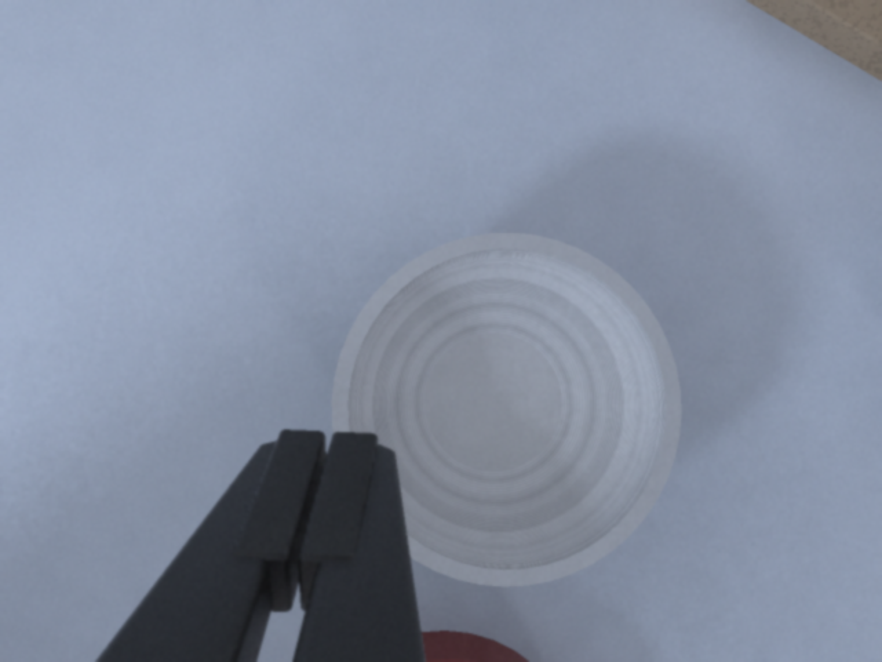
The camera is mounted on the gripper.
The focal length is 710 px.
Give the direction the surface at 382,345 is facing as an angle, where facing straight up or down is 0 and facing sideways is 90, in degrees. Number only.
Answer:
59
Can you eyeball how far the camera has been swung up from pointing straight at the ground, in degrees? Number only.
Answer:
4
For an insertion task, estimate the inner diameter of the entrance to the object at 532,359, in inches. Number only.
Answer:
3.6
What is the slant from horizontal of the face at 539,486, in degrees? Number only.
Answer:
39
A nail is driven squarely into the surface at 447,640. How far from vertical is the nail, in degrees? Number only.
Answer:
90
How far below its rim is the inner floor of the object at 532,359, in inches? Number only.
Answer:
1.4
